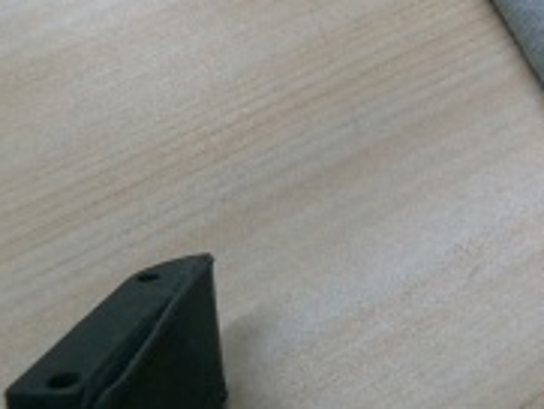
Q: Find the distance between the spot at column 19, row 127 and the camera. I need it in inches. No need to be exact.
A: 6
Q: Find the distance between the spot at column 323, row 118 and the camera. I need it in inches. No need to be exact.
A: 6
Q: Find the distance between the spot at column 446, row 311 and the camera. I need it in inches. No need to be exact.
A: 5
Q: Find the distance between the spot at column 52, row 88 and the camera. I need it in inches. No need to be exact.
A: 6
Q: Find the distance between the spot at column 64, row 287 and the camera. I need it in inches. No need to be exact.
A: 5
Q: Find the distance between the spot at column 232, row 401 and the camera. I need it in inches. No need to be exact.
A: 5
